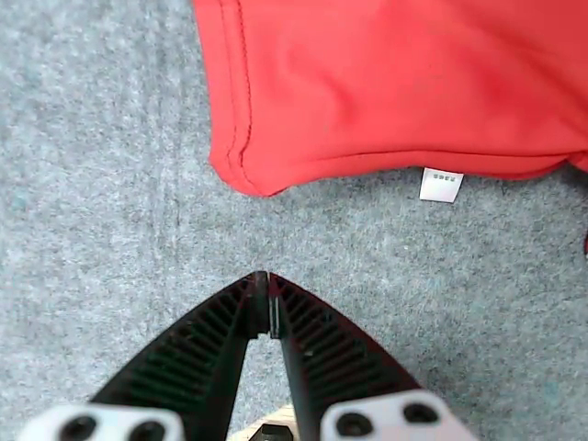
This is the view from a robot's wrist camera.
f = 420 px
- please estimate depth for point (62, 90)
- Maybe 17.3 cm.
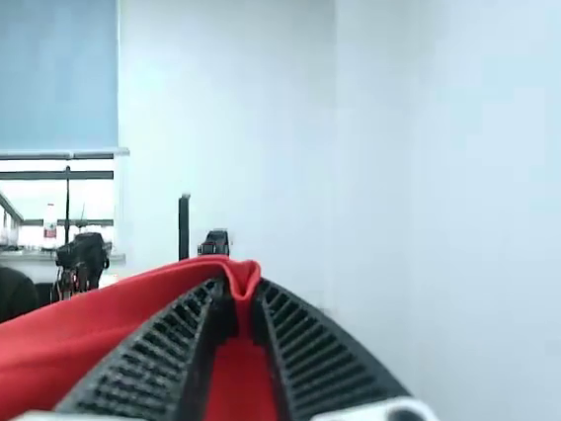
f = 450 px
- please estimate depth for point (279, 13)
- Maybe 152.3 cm.
